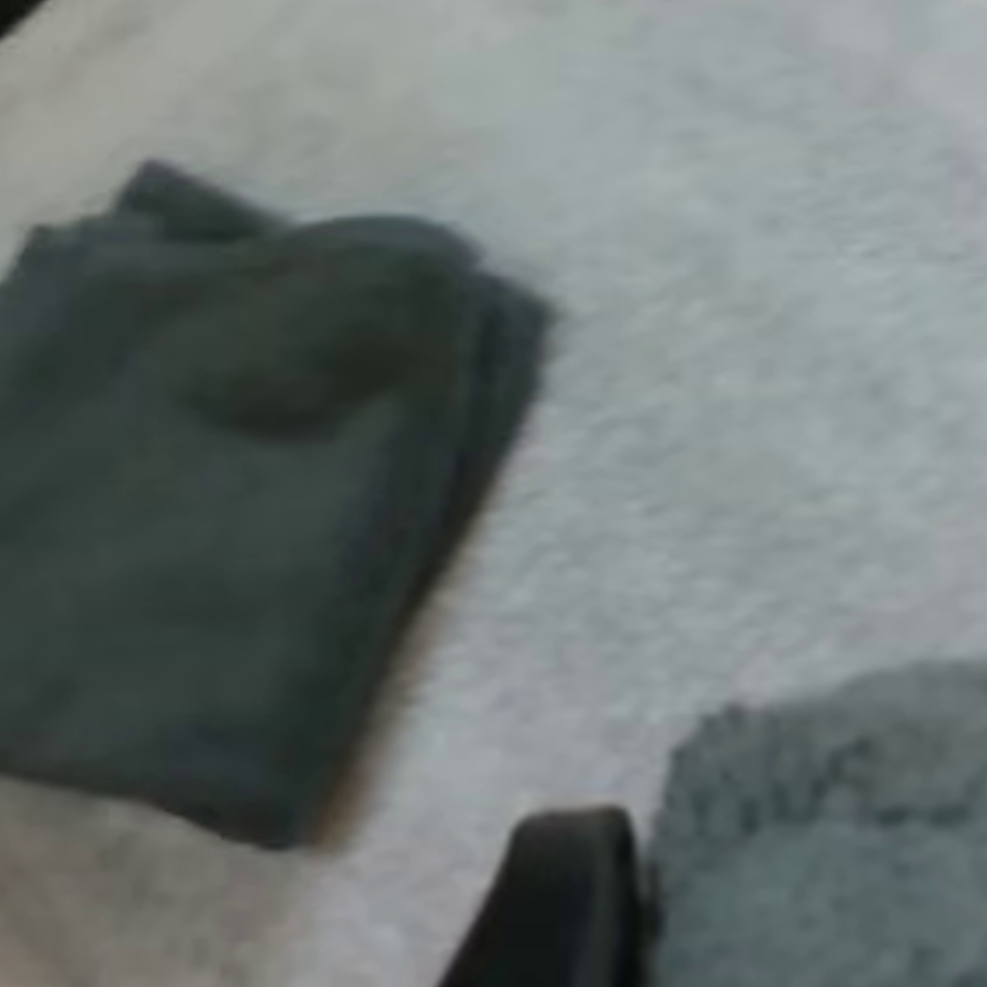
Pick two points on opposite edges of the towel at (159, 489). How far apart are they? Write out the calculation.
Actual size ≈ 14.0 cm
Opposite edges: (15, 776), (291, 229)
Size in the image = √((291 − 15)² + (776 − 229)²) = 613 px
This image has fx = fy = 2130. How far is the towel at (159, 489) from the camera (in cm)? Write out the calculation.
Depth = focal length × actual size / size in the image = 2130 × 14.0 / 613 = 48.6 cm
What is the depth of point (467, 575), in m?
0.52
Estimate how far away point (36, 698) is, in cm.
45.9
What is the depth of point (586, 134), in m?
0.58
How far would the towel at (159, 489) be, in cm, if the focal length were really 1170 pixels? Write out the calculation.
Depth = focal length × actual size / size in the image = 1170 × 14.0 / 613 = 26.7 cm
